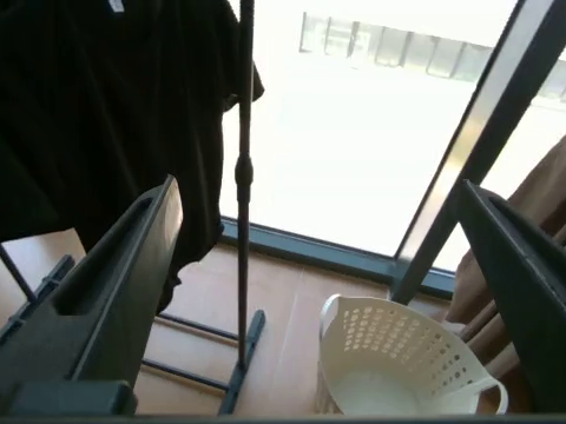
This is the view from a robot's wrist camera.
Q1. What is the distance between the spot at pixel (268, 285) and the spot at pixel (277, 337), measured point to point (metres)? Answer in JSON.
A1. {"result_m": 0.22}

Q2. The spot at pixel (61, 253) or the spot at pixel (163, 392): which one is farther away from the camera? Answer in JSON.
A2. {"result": "spot at pixel (61, 253)"}

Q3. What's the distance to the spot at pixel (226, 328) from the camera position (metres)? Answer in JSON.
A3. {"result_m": 1.29}

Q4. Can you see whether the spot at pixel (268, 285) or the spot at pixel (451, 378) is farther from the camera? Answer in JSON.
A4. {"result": "spot at pixel (268, 285)"}

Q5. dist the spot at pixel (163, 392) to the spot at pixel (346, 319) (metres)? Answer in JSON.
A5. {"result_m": 0.60}

